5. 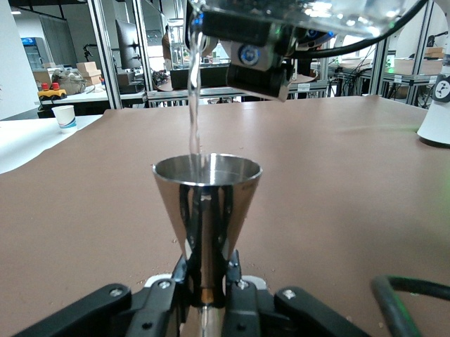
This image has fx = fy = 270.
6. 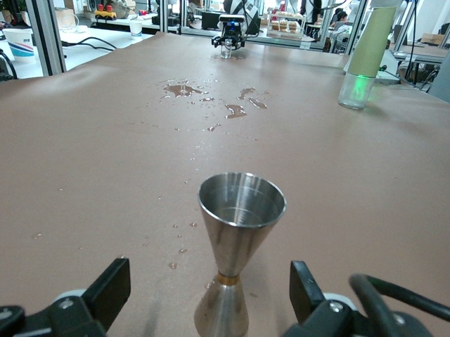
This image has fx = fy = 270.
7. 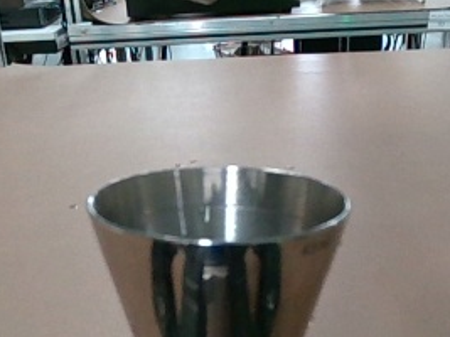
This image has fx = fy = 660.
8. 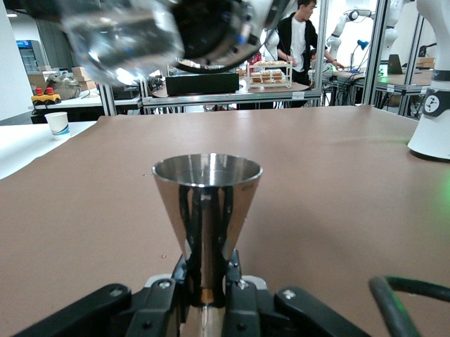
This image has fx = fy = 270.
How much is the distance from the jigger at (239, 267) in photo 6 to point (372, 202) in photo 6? 27.4 cm
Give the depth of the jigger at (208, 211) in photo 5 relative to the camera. 10.3 cm
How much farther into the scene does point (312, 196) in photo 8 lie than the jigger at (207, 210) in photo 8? 37.3 cm
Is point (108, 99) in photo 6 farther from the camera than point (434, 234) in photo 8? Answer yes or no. yes
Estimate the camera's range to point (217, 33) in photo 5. 15.4 cm
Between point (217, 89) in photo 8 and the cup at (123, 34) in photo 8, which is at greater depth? point (217, 89) in photo 8
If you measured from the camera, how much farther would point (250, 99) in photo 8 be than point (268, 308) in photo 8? 170.7 cm
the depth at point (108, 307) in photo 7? 43.2 cm
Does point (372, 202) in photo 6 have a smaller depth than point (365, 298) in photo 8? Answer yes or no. no
